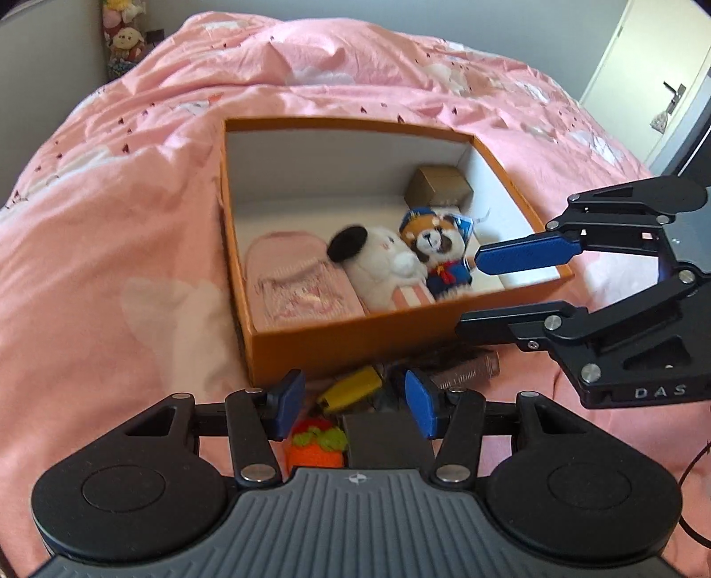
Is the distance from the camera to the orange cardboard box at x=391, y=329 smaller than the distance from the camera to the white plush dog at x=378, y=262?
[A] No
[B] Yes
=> B
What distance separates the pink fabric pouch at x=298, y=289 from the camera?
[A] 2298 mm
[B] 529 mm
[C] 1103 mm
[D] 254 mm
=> D
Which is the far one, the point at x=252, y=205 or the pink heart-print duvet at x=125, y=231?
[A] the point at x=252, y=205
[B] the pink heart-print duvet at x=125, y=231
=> A
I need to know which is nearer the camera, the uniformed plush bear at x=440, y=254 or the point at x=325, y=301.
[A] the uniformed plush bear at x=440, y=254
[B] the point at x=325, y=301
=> B
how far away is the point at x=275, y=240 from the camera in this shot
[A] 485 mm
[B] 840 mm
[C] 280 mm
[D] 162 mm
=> C
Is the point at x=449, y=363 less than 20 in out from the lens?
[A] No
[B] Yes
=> B
